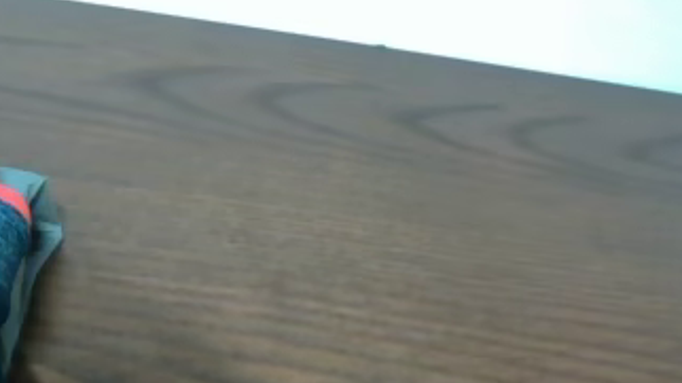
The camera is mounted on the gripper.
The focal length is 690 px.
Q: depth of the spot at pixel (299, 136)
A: 19.2 inches
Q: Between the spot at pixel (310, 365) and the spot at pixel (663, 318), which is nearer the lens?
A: the spot at pixel (310, 365)
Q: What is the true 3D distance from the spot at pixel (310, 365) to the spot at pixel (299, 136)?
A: 7.4 inches
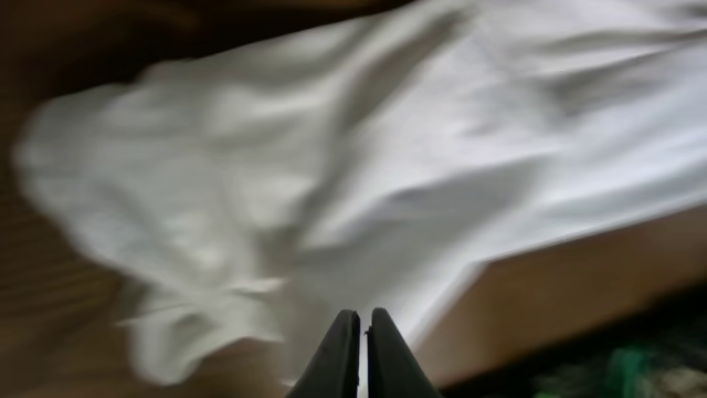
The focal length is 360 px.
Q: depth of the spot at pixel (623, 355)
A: 14.1 inches
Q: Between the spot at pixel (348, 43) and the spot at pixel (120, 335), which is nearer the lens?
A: the spot at pixel (348, 43)
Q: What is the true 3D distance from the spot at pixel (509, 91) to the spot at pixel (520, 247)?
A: 4.8 inches
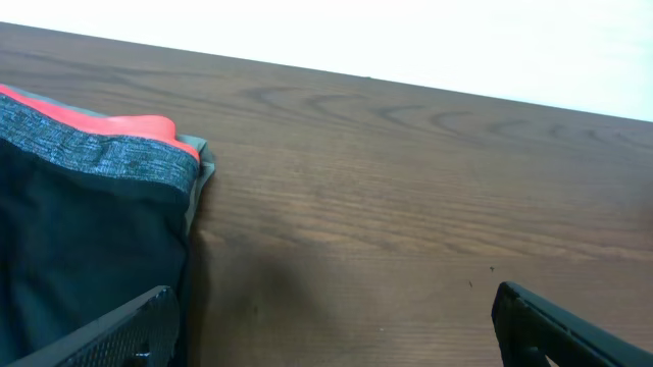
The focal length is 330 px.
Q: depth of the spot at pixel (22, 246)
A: 7.5 inches
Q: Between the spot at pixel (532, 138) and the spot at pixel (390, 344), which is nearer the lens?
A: the spot at pixel (390, 344)
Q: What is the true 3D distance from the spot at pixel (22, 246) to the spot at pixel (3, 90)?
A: 5.0 inches
